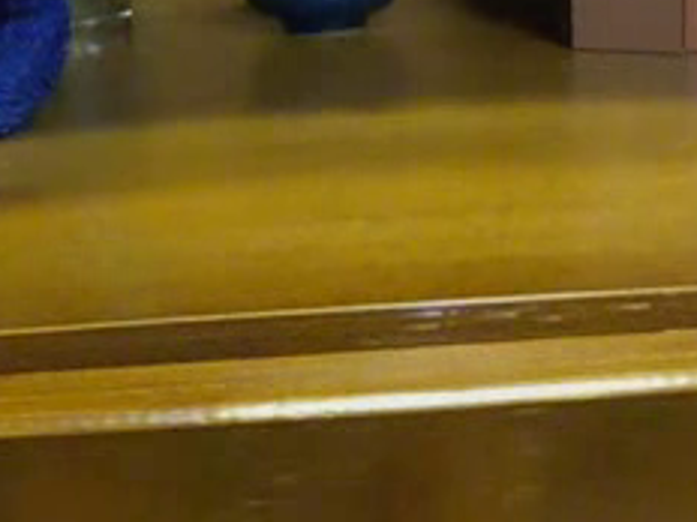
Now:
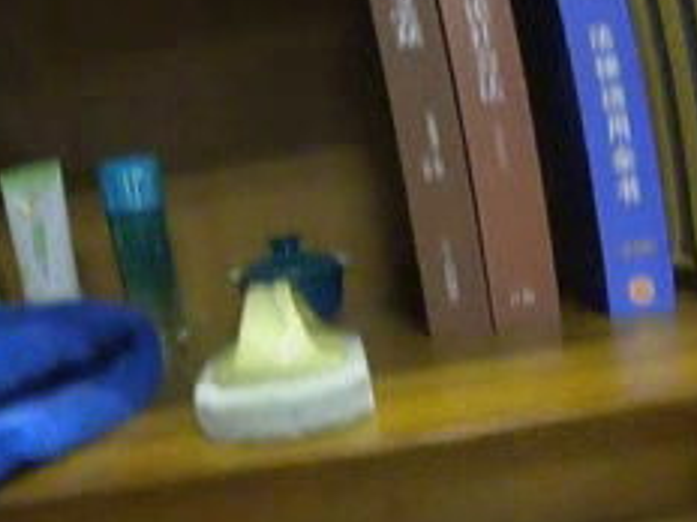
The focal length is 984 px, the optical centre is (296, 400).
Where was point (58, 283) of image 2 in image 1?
out of view
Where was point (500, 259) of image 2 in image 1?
out of view
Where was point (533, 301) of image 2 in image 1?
out of view
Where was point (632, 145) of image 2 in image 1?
out of view
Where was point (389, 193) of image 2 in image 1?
out of view
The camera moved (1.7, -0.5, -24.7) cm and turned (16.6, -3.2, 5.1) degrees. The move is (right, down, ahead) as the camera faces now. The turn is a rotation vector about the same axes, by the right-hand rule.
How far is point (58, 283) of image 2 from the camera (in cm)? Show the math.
Match in image 1: out of view, so can't triangulate
Depth ≈ 60.1 cm
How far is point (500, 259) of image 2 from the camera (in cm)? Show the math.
Match in image 1: out of view, so can't triangulate
Depth ≈ 52.6 cm
